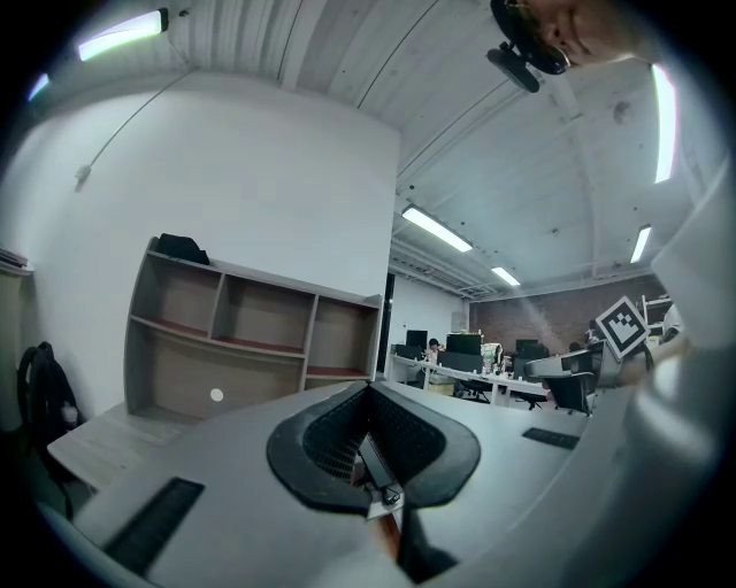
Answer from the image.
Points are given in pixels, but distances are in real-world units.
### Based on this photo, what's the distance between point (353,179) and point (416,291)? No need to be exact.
13 feet

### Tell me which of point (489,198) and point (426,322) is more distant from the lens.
point (426,322)

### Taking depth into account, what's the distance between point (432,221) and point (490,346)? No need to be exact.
8 feet

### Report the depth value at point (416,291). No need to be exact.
14 feet

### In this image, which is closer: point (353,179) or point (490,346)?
point (353,179)

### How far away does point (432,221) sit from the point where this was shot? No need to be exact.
6 feet

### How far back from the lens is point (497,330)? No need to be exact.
14 feet

